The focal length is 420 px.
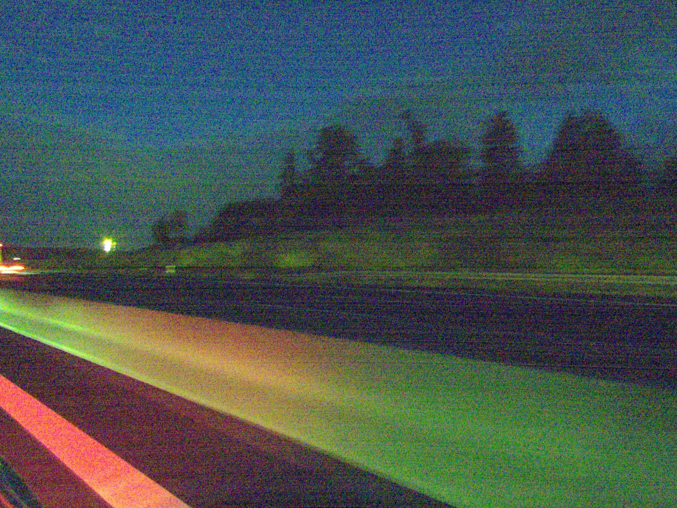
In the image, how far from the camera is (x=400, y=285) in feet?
80.0

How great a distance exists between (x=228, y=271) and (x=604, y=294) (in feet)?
102

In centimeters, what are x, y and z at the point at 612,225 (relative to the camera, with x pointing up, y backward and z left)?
(155, -2396, -1533)

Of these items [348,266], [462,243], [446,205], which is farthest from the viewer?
[446,205]

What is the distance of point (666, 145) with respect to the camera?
39.5 meters

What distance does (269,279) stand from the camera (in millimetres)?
30668

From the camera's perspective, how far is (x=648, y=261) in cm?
2008

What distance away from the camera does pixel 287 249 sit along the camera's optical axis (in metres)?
39.4

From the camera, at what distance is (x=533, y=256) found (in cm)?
2403

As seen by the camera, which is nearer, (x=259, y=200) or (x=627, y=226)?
(x=627, y=226)

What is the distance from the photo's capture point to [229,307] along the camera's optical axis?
1367cm

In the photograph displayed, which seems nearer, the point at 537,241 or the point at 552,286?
the point at 552,286

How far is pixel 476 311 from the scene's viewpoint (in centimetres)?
1214

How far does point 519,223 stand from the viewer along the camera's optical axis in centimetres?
2775

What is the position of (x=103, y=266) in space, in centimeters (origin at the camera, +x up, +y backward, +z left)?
(-171, -5798, 3262)

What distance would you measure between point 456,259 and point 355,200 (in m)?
30.1

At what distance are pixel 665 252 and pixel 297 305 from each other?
18202 mm

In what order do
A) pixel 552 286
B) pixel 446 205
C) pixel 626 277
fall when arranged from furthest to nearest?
1. pixel 446 205
2. pixel 552 286
3. pixel 626 277

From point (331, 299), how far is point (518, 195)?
1328 inches

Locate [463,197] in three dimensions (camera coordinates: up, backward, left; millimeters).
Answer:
(6430, -49643, -14572)

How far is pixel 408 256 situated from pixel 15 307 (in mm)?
23464

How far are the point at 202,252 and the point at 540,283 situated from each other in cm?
3804

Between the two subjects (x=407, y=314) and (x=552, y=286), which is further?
(x=552, y=286)
